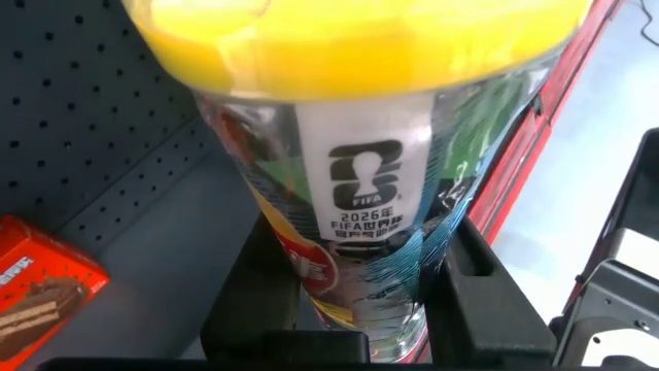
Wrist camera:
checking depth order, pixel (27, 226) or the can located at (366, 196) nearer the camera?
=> the can located at (366, 196)
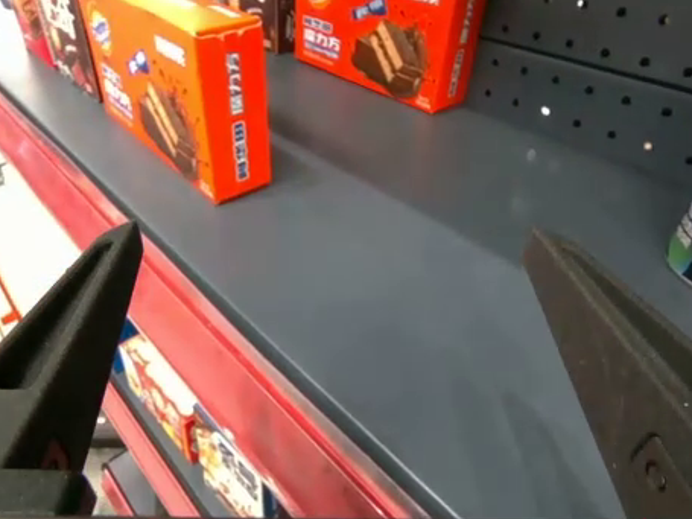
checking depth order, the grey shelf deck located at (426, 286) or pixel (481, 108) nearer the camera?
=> the grey shelf deck located at (426, 286)
